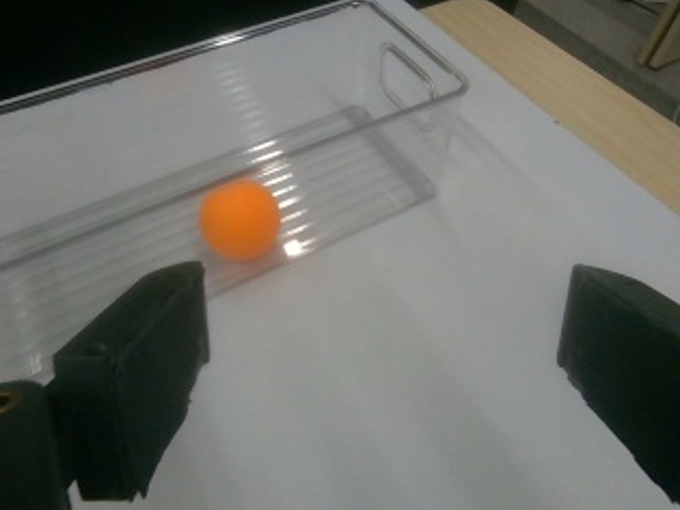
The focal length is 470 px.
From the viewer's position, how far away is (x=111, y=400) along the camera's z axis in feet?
0.17

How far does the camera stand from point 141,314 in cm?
6.1

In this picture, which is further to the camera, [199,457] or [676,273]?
[676,273]

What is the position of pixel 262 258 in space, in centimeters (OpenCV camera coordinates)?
(-4.0, 0.2, 24.2)

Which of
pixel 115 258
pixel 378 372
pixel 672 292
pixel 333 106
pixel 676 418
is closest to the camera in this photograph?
pixel 676 418

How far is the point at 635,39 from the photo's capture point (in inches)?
61.81

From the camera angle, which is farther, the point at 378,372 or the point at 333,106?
the point at 333,106

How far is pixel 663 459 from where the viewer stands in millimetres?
71

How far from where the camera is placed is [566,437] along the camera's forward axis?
0.20m

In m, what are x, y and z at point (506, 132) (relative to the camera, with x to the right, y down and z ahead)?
(0.109, -0.080, 0.307)

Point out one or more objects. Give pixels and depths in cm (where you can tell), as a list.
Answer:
- orange ball (240, 219): 21.2 cm
- long clear plastic bin (417, 78)

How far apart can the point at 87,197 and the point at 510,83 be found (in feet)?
1.03

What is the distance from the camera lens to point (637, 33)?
5.221 ft

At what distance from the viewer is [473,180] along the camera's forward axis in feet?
0.93

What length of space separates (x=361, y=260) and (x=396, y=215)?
0.122 ft

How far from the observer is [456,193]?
0.908ft

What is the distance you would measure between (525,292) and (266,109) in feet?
0.60

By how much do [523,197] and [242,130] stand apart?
0.17m
